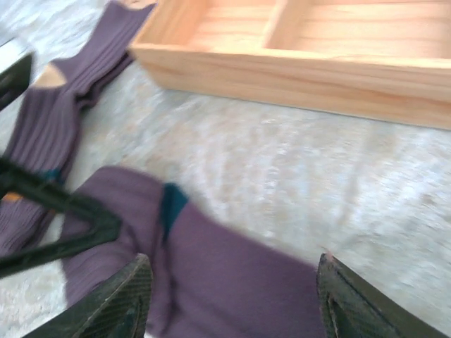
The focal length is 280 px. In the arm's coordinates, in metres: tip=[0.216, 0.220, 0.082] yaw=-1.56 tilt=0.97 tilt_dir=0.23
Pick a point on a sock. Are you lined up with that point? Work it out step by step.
Sock: at (221, 285)
Going straight down, the gripper lands at: (270, 286)
Offset right in the picture ≈ -0.028 m
Offset up in the picture ≈ 0.001 m
Picture right, in the arm's axes = (cos(yaw), sin(yaw)) = (cos(-1.56), sin(-1.56)) = (0.011, -1.000)
Picture up, in the arm's axes = (-sin(yaw), cos(yaw)) = (1.000, 0.011)
Move = offset right · picture right + offset up · picture up = -0.028 · (0.011, -1.000) + 0.001 · (1.000, 0.011) = (0.001, 0.028) m
New position = tip + move = (0.216, 0.220) + (0.001, 0.028) = (0.217, 0.248) m
Length of the move = √(0.001² + 0.028²) = 0.028 m
Lined up (within 0.02 m)? 0.028 ≥ 0.02, so no
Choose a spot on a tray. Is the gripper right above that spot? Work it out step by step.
Tray: at (370, 59)
Going straight down, the gripper lands at: (270, 286)
Offset right in the picture ≈ 0.069 m
Offset up in the picture ≈ 0.107 m
Picture right, in the arm's axes = (cos(yaw), sin(yaw)) = (cos(-1.56), sin(-1.56)) = (0.011, -1.000)
Picture up, in the arm's axes = (-sin(yaw), cos(yaw)) = (1.000, 0.011)
Move = offset right · picture right + offset up · picture up = 0.069 · (0.011, -1.000) + 0.107 · (1.000, 0.011) = (0.108, -0.068) m
New position = tip + move = (0.216, 0.220) + (0.108, -0.068) = (0.324, 0.152) m
Length of the move = √(0.108² + (-0.068)²) = 0.128 m
Lined up (within 0.02 m)? 0.128 ≥ 0.02, so no
